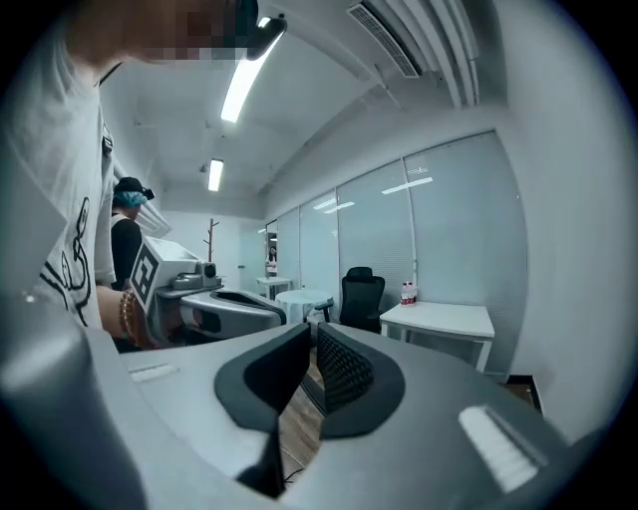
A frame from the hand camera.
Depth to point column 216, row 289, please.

around 0.18 m

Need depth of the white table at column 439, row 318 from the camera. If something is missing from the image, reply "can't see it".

around 0.84 m

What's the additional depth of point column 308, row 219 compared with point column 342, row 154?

around 0.67 m

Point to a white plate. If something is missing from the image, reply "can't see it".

can't see it

